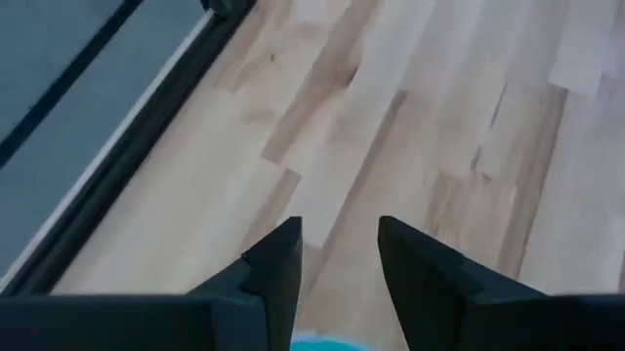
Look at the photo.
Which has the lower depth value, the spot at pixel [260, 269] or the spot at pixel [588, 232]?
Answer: The spot at pixel [260, 269].
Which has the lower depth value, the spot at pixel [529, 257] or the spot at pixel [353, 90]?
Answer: The spot at pixel [529, 257].
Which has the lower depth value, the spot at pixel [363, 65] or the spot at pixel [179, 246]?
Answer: The spot at pixel [179, 246].
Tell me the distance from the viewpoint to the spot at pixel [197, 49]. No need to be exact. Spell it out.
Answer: Thirty-three centimetres.
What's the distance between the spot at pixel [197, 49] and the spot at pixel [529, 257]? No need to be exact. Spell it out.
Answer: Thirty-seven centimetres.
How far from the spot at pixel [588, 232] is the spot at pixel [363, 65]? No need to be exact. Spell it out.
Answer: Twenty-five centimetres.
